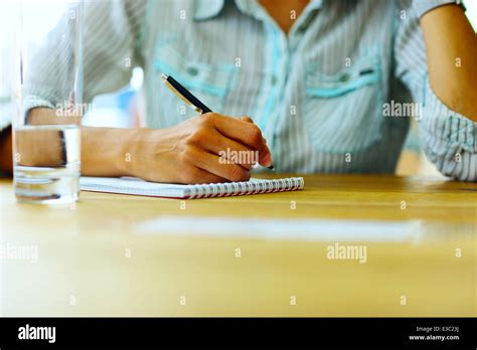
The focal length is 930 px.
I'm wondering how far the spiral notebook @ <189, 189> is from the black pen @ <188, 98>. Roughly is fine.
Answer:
about 16 centimeters
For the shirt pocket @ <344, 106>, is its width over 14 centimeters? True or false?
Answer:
false
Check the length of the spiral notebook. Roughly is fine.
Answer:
about 17 centimeters
